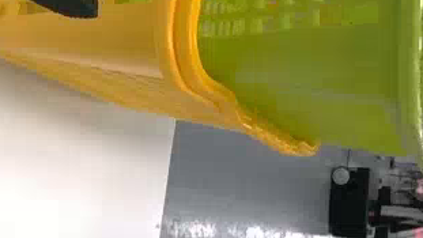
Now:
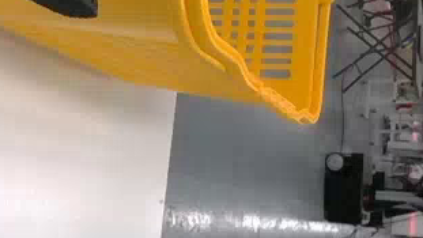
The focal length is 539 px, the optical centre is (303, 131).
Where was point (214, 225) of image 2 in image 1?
out of view
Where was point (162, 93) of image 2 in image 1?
[161, 116]
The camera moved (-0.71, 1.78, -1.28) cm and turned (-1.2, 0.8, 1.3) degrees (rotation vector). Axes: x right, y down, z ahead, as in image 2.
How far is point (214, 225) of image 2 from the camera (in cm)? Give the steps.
In image 1: out of view, so can't triangulate
Depth: about 244.1 cm
